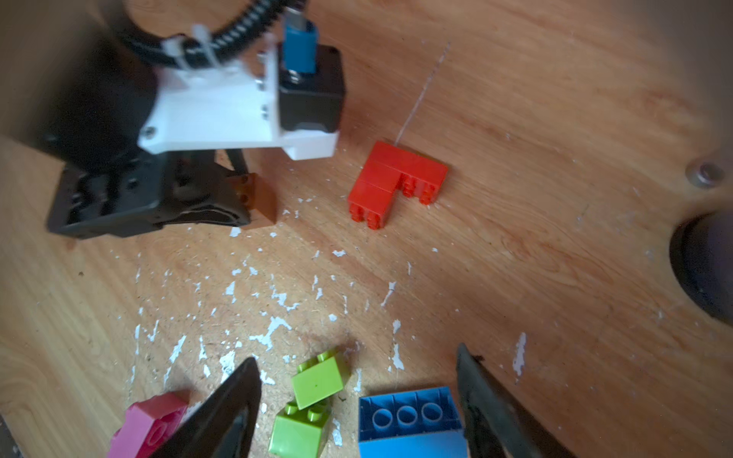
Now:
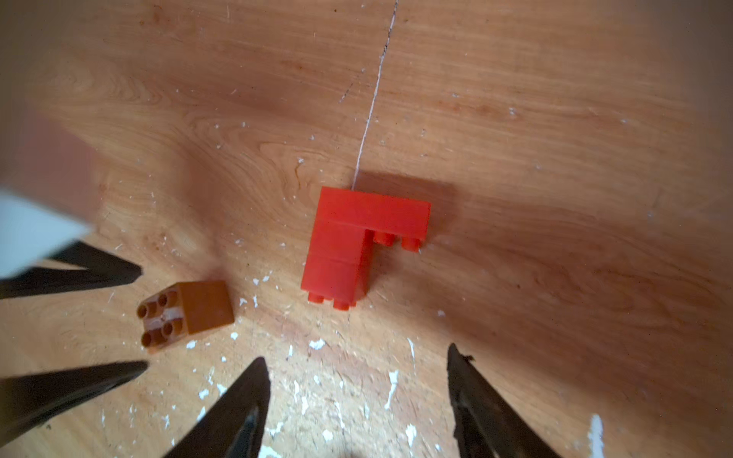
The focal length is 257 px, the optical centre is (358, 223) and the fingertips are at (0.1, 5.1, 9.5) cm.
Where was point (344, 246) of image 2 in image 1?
[384, 180]
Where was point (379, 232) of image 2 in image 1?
[410, 177]
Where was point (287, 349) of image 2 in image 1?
[314, 252]
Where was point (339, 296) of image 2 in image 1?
[375, 210]
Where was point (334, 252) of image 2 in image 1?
[376, 182]
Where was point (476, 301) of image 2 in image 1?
[460, 247]
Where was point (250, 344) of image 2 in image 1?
[285, 243]
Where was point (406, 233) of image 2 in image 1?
[428, 181]
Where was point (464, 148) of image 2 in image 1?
[472, 150]
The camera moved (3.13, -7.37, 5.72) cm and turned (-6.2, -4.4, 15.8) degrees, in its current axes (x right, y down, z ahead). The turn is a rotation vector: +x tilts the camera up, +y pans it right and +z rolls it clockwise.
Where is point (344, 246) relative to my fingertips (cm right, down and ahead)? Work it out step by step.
Match in image 1: (384, 180)
Lens distortion: small
Corrected for the turn = (384, 180) rotated by (6.2, 4.4, -15.8) degrees = (388, 142)
Shift in y = 142 - 246 = -104 px
Pixels from centre = 142 - 223 = -81 px
Depth = (focal length * move down - pixels from centre * move ahead) / shift = (257 * (-7.37) - (-81) * 5.72) / (-104) = (-1894.09 - (-463.32)) / (-104) = -1430.77 / (-104) = 13.8 cm
Right of the camera = (x - centre x) * depth / focal length = (344 - 358) * 13.8 / 257 = -0.8 cm
Down from the camera = (y - centre y) * depth / focal length = (246 - 223) * 13.8 / 257 = 1.2 cm
From the fingertips = (right, down, depth) - fingertips = (-0.8, 1.2, 13.8) - (0.1, 5.1, 9.5) = (-0.9, -3.9, 4.3) cm
Between the fingers? no
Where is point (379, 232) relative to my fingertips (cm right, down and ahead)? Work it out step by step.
Match in image 1: (410, 177)
Lens distortion: small
Corrected for the turn = (410, 177) rotated by (6.2, 4.4, -15.8) degrees = (413, 131)
Shift in y = 131 - 232 = -101 px
Pixels from centre = 131 - 223 = -92 px
Depth = (focal length * move down - pixels from centre * move ahead) / shift = (257 * (-7.37) - (-92) * 5.72) / (-101) = (-1894.09 - (-526.24)) / (-101) = -1367.85 / (-101) = 13.5 cm
Right of the camera = (x - centre x) * depth / focal length = (379 - 358) * 13.5 / 257 = 1.1 cm
Down from the camera = (y - centre y) * depth / focal length = (232 - 223) * 13.5 / 257 = 0.5 cm
From the fingertips = (right, down, depth) - fingertips = (1.1, 0.5, 13.5) - (0.1, 5.1, 9.5) = (1.0, -4.6, 4.0) cm
Between the fingers? no
